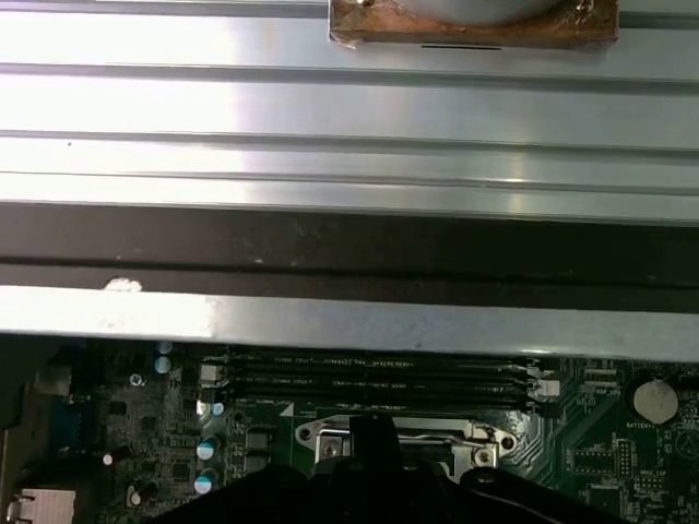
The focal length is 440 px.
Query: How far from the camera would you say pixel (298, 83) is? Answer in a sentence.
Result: Its depth is about 24.3 cm.
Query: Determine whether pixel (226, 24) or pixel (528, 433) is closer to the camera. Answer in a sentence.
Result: That would be pixel (528, 433).
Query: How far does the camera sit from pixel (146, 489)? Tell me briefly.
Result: Around 19.6 cm.
